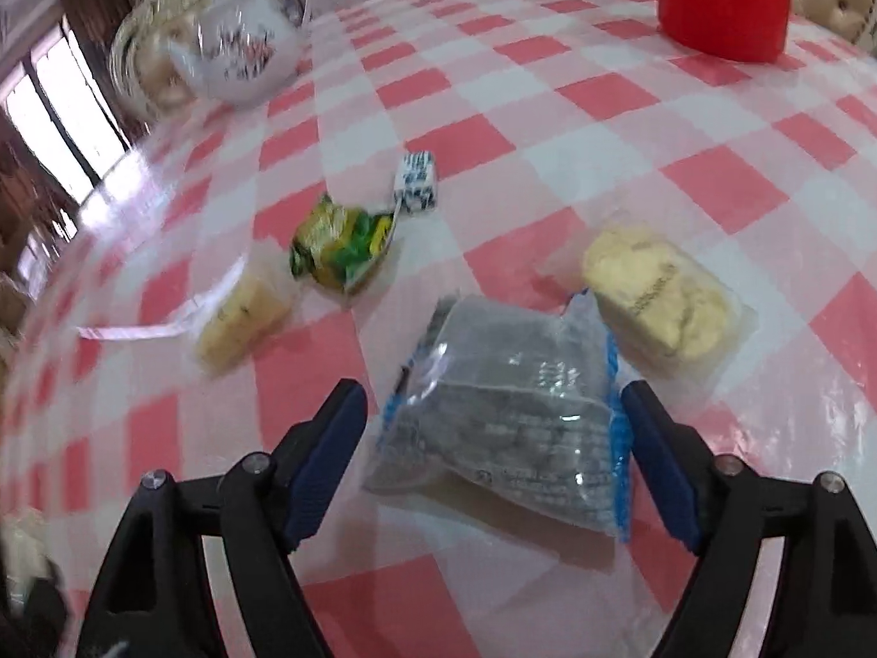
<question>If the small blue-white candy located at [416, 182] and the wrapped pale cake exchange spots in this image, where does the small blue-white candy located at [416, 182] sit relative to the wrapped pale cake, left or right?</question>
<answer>right</answer>
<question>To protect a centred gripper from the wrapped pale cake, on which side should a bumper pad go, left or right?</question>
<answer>right</answer>
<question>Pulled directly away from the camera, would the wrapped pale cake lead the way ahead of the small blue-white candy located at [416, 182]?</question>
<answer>no</answer>
